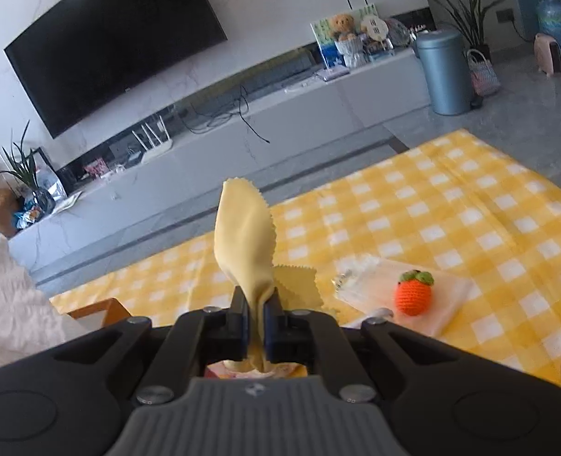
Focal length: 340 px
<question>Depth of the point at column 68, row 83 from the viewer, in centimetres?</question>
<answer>Around 151.0 centimetres.</answer>
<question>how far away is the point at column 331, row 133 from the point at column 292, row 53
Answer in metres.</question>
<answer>0.493 metres or so.</answer>
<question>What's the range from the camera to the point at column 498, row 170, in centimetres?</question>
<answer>Close to 44.7 centimetres.</answer>
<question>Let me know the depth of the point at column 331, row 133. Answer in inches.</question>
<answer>Approximately 66.0 inches.</answer>
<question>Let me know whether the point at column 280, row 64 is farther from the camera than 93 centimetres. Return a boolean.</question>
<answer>True</answer>
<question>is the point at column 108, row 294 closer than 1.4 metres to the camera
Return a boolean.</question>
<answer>True</answer>
